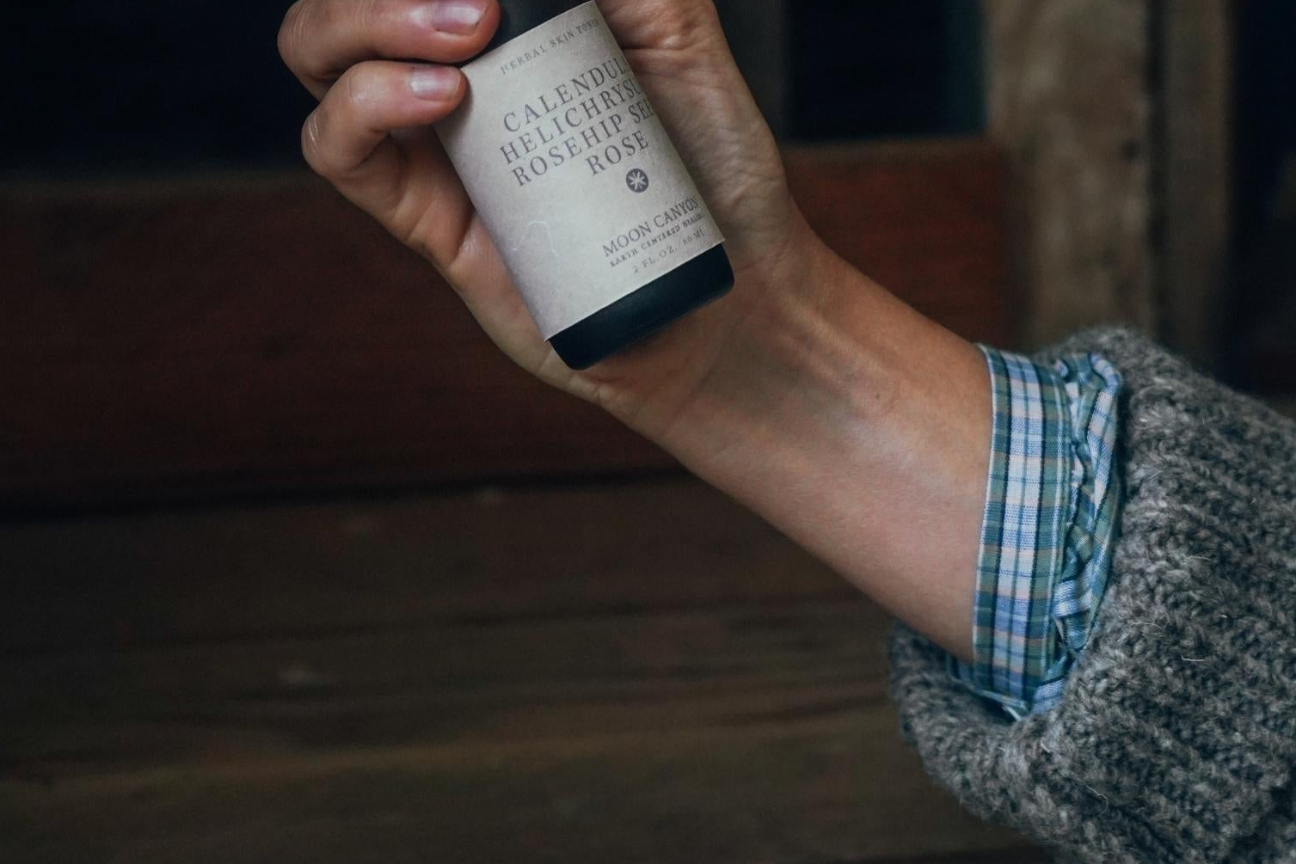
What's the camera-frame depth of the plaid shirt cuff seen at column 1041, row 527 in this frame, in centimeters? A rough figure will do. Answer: About 64 cm.
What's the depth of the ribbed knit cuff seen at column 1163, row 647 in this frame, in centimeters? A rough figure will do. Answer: About 61 cm.
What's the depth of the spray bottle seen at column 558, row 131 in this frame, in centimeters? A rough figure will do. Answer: About 59 cm.
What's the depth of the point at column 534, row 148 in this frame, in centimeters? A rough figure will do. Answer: About 59 cm.
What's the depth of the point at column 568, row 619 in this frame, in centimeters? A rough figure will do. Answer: About 84 cm.
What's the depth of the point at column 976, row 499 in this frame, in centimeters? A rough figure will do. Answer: About 65 cm.
